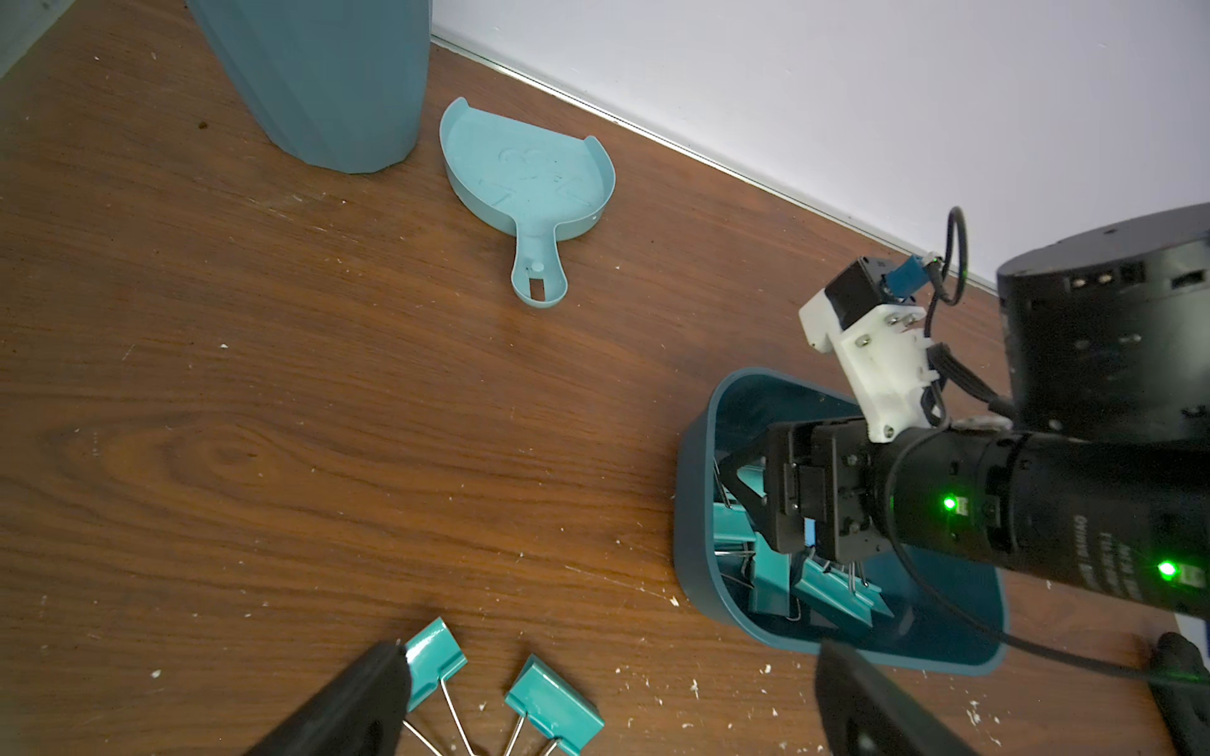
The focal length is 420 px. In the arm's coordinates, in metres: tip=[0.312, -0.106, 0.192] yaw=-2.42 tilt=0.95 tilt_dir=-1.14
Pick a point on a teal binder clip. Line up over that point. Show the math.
Teal binder clip: at (544, 699)
Going straight down, the gripper lands at: (494, 623)
Gap right in the picture ≈ 0.029 m
Gap up in the picture ≈ -0.035 m
Picture right, in the arm's axes = (cos(yaw), sin(yaw)) = (cos(-2.42), sin(-2.42)) = (-0.751, -0.661)
Picture up, in the arm's axes = (-sin(yaw), cos(yaw)) = (0.661, -0.751)
Move = gap right × picture right + gap up × picture up = 0.029 × (-0.751, -0.661) + (-0.035) × (0.661, -0.751) = (-0.045, 0.007) m
Goal = tip + move = (0.312, -0.106) + (-0.045, 0.007) = (0.267, -0.099) m
Length of the move = √((-0.045)² + 0.007²) = 0.046 m
Lined up before the move (within 0.02 m)? 0.046 ≥ 0.02, so no
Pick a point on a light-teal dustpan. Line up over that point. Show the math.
Light-teal dustpan: at (531, 179)
Going straight down, the gripper lands at: (494, 623)
Gap right in the picture ≈ -0.003 m
Gap up in the picture ≈ 0.319 m
Picture right, in the arm's axes = (cos(yaw), sin(yaw)) = (cos(-2.42), sin(-2.42)) = (-0.751, -0.661)
Picture up, in the arm's axes = (-sin(yaw), cos(yaw)) = (0.661, -0.751)
Move = gap right × picture right + gap up × picture up = -0.003 × (-0.751, -0.661) + 0.319 × (0.661, -0.751) = (0.213, -0.238) m
Goal = tip + move = (0.312, -0.106) + (0.213, -0.238) = (0.525, -0.344) m
Length of the move = √(0.213² + (-0.238)²) = 0.319 m
Lined up before the move (within 0.02 m)? 0.319 ≥ 0.02, so no
